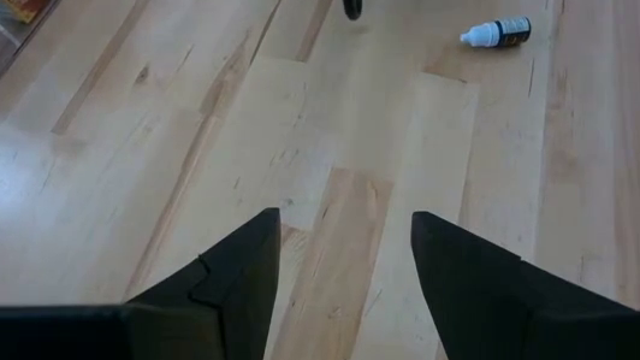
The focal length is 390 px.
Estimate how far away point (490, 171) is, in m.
0.26
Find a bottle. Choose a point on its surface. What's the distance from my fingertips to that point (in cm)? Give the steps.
Where the fingertips would meet: at (347, 226), depth ≈ 11.0 cm
Bottle: at (504, 33), depth ≈ 28.5 cm
Forward = object depth − fingertip depth = 28.5 − 11.0 = 17.5 cm
Right of the fingertips ≈ 13.2 cm
Down from the fingertips ≈ -11.1 cm
Total distance = √(forward² + right² + down²) = √(17.5² + 13.2² + (-11.1)²) = 24.6 cm
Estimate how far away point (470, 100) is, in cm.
28.0
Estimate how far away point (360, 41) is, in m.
0.31
